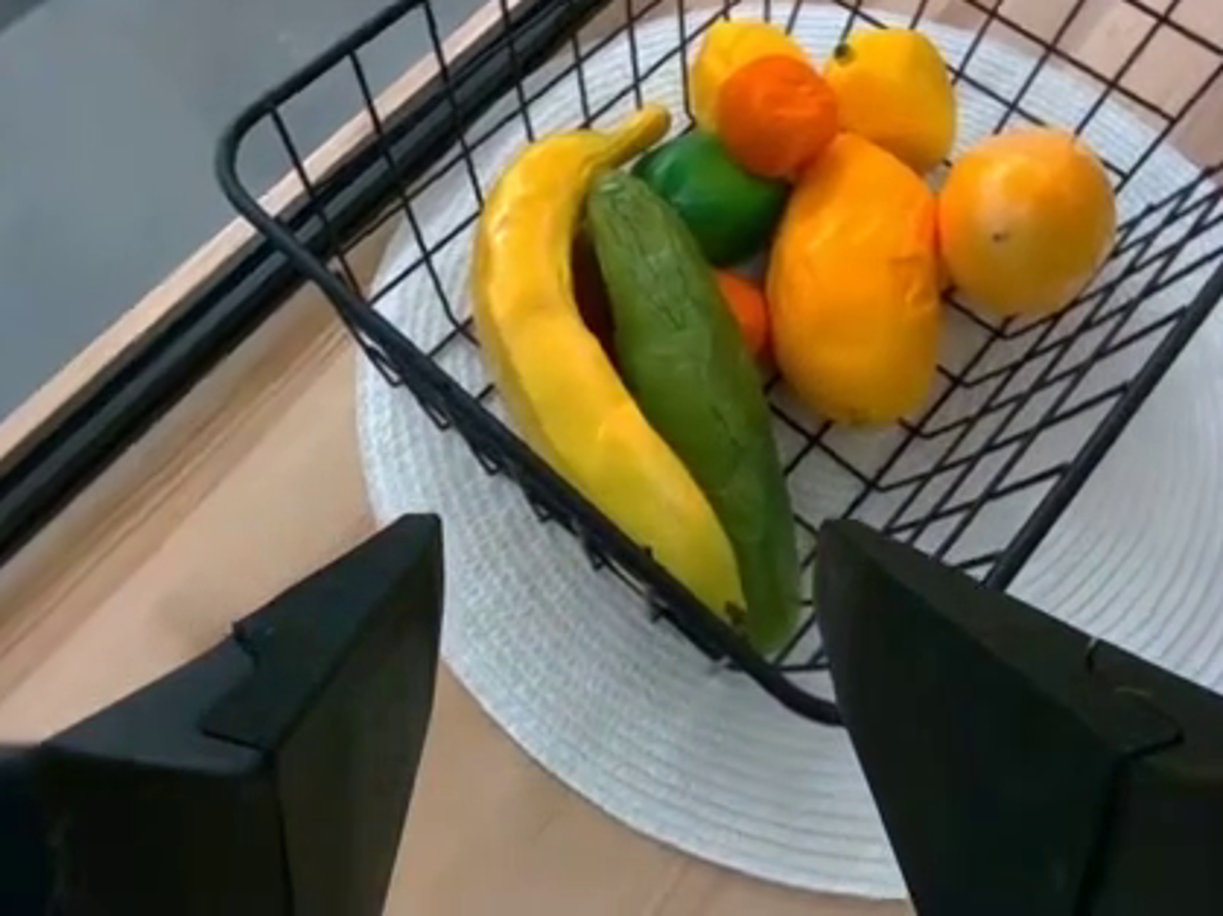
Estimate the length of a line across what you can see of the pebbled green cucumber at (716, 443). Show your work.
Actual size ~ 16.7 cm
Edge pixels: (613, 175), (790, 632)
Apparent size = sqrt((790 - 613)**2 + (632 - 175)**2) = 490 px
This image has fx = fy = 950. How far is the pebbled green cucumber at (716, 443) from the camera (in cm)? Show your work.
Depth = focal length * actual size / apparent size = 950 * 16.7 / 490 = 32.4 cm
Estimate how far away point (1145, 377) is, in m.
0.24
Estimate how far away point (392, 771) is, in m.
0.09
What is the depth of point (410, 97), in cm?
40.4
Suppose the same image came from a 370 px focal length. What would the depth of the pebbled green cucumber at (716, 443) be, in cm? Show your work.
Depth = focal length * actual size / apparent size = 370 * 16.7 / 490 = 12.6 cm
